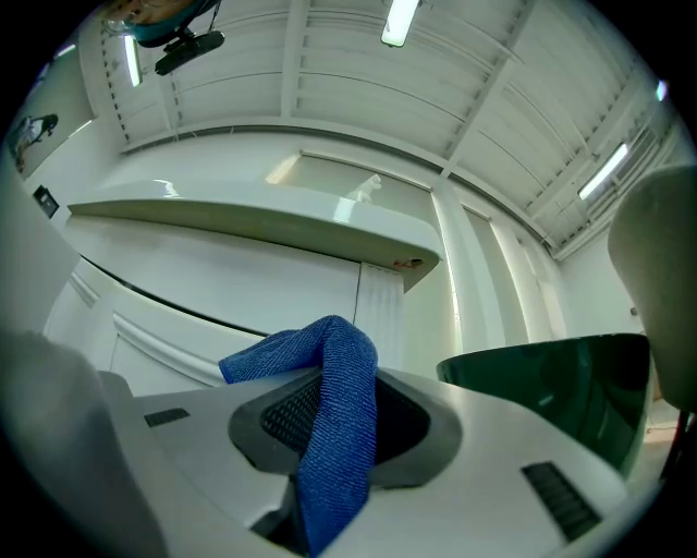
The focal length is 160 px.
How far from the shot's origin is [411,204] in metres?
1.38

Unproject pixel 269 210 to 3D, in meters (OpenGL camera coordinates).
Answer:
(-0.068, 0.064, -0.130)

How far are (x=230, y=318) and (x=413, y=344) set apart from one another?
87.7 cm

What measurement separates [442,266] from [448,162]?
4.212 feet

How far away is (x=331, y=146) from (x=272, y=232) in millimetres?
1834

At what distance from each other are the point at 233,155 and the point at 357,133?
121.3cm

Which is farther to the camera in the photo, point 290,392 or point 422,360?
point 422,360

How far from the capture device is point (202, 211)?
12.9 cm

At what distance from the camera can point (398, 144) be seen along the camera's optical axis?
1.36 metres

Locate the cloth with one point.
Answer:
(338, 435)

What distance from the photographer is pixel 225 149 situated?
1.11 m

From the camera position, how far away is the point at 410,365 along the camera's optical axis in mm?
758

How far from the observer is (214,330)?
4.25 inches

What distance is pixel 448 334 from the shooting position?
0.89m

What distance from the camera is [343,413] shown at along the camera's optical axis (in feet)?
0.25

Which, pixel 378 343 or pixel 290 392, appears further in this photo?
pixel 378 343

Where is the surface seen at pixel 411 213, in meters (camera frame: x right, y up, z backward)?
(0.556, 0.614, -1.315)

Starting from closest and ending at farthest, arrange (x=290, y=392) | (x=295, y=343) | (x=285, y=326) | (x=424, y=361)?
(x=290, y=392) < (x=295, y=343) < (x=285, y=326) < (x=424, y=361)
